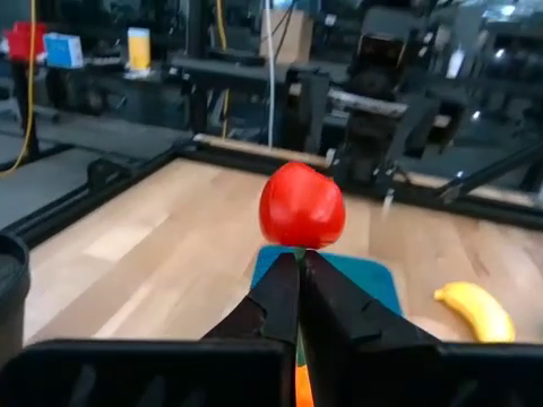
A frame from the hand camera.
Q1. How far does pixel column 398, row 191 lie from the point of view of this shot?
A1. Roughly 26.2 inches.

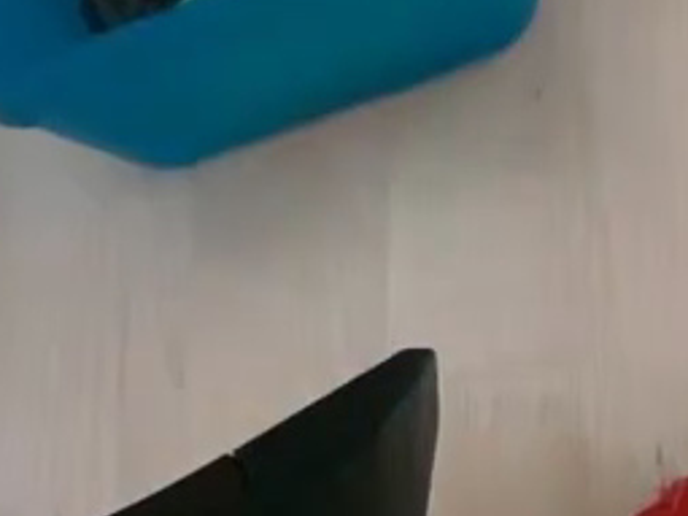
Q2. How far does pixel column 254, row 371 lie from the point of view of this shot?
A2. Roughly 7.9 inches.

